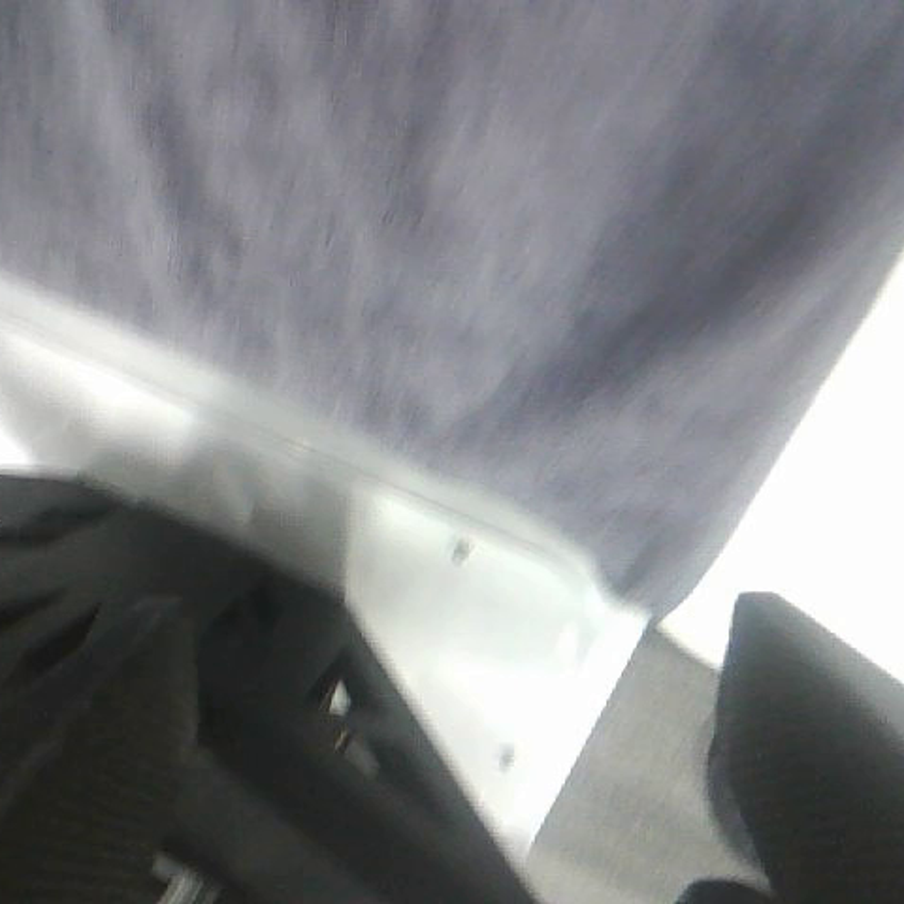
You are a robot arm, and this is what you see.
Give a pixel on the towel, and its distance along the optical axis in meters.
(419, 228), 0.196 m
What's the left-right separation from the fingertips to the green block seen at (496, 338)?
The camera can't see the green block from here.
